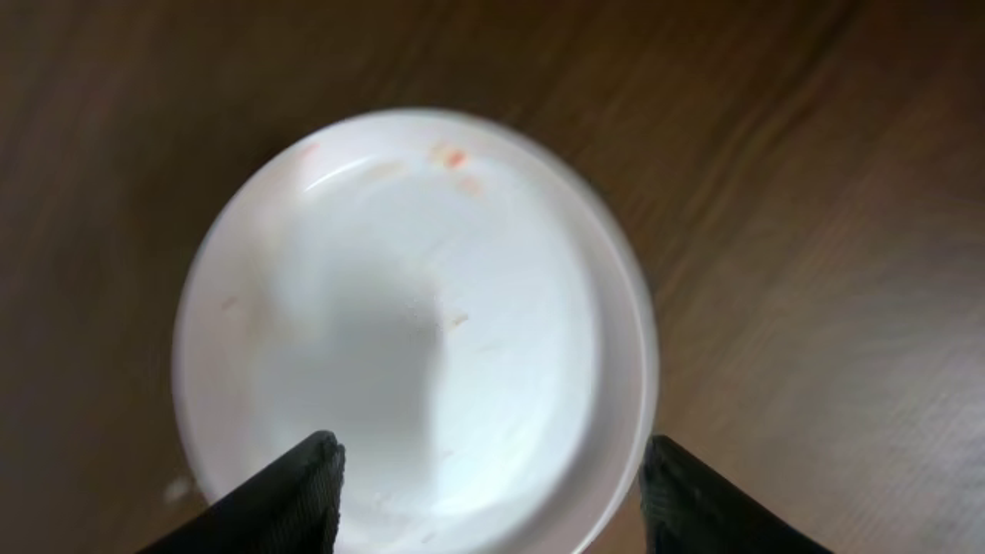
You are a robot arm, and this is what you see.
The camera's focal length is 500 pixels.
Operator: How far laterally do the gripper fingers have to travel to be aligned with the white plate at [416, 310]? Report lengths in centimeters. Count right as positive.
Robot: -3
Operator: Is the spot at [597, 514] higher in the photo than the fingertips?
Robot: no
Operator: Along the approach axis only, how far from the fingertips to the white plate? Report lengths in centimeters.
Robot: 10
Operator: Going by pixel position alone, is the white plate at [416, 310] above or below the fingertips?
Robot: above
